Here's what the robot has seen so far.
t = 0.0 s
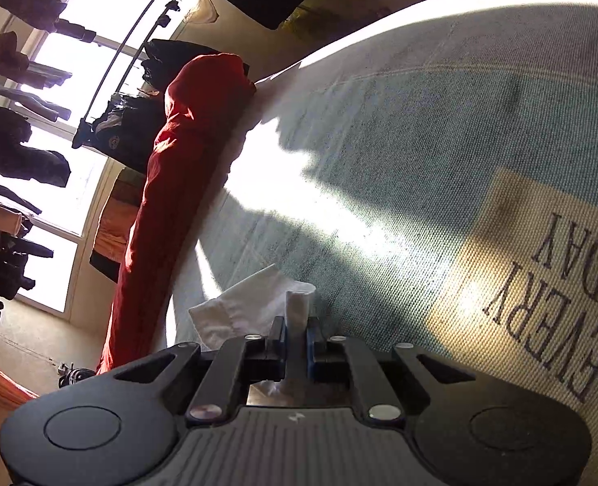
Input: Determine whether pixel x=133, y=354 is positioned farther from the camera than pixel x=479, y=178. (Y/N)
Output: Y
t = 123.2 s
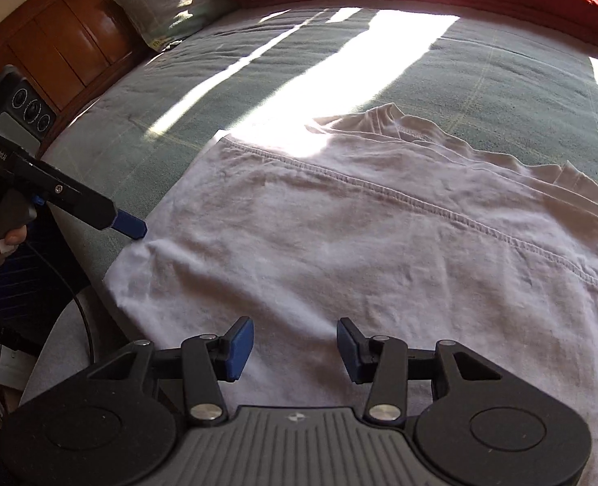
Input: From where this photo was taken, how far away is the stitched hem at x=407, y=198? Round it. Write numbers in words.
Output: twenty centimetres
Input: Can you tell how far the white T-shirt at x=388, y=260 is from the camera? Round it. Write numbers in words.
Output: eighteen centimetres
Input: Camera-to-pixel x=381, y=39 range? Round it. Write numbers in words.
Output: forty centimetres
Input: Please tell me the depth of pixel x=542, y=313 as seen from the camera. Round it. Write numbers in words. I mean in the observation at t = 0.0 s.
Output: eight centimetres
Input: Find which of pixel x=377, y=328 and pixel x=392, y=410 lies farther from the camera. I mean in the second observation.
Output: pixel x=377, y=328
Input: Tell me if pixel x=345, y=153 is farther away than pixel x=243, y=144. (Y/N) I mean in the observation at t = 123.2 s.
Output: N
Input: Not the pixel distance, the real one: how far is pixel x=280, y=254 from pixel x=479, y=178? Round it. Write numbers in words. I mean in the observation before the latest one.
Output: seventeen centimetres
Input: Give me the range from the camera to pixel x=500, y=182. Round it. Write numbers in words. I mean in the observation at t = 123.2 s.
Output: eighteen centimetres
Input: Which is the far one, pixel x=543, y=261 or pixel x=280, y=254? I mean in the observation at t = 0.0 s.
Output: pixel x=280, y=254
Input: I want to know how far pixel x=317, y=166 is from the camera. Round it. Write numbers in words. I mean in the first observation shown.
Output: twenty-five centimetres
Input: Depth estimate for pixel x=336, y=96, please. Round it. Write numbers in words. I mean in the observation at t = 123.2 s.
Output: thirty-two centimetres
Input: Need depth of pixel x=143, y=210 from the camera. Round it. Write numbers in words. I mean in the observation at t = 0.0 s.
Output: sixty-six centimetres
